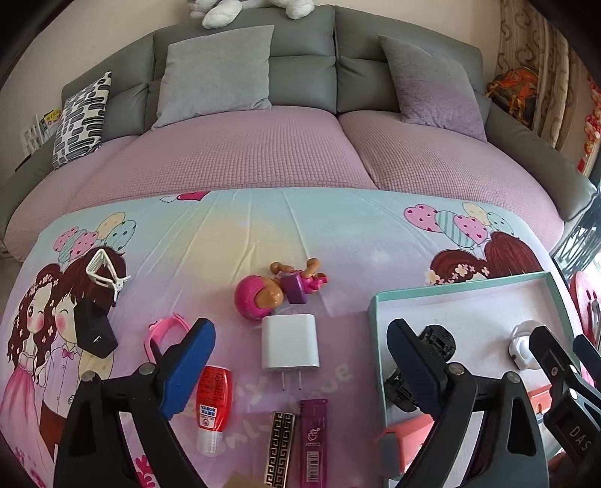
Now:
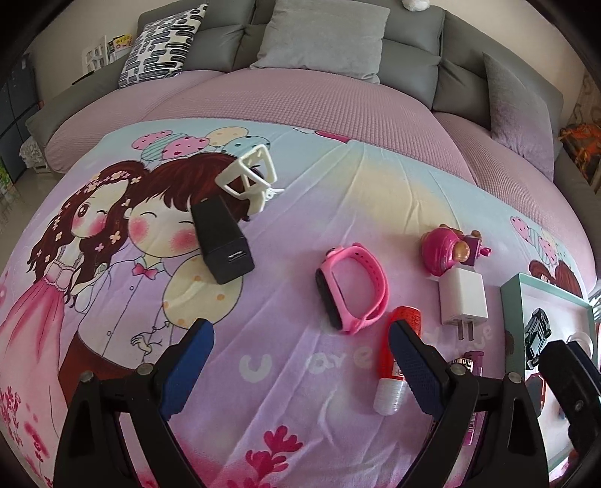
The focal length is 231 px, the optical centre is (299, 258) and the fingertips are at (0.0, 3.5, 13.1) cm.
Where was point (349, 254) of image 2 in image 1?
[171, 323]
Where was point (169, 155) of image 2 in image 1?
[74, 255]
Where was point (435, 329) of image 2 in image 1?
[259, 379]
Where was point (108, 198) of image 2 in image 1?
[42, 299]
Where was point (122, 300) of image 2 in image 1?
[60, 375]
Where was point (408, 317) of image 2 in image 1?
[211, 375]
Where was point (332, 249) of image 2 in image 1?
[154, 323]
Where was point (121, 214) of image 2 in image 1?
[50, 312]
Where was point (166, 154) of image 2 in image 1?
[72, 254]
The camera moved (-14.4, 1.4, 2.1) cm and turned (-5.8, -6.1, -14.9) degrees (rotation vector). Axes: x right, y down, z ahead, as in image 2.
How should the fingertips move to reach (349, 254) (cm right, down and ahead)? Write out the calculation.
Same point in image 1: (171, 323)
Lens distortion: too large to triangulate
Depth by eye ~ 17.6 cm
Right of the camera = (x - centre x) * depth / focal length = (349 - 299) * 17.6 / 231 = 3.8 cm
Down from the camera = (y - centre y) * depth / focal length = (254 - 258) * 17.6 / 231 = -0.3 cm
From the fingertips = (right, down, depth) - fingertips = (3.8, -0.3, 17.6) - (0.0, 3.5, 13.1) = (3.8, -3.8, 4.5) cm
Between the fingers? no
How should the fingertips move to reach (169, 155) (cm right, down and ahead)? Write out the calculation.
Same point in image 1: (74, 255)
Lens distortion: too large to triangulate
Depth by eye ~ 23.6 cm
Right of the camera ~ -16.3 cm
Down from the camera ~ -13.0 cm
From the fingertips = (right, down, depth) - fingertips = (-16.3, -13.0, 23.6) - (0.0, 3.5, 13.1) = (-16.3, -16.5, 10.5) cm
Between the fingers? no
